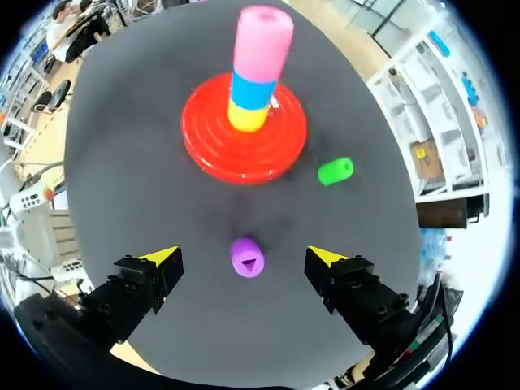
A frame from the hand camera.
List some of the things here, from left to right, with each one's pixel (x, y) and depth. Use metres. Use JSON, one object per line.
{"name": "red round plate", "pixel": [225, 153], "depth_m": 0.197}
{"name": "yellow cylinder", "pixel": [242, 119], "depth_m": 0.180}
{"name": "purple cylinder", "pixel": [248, 260], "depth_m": 0.167}
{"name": "green cylinder", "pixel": [340, 169], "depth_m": 0.186}

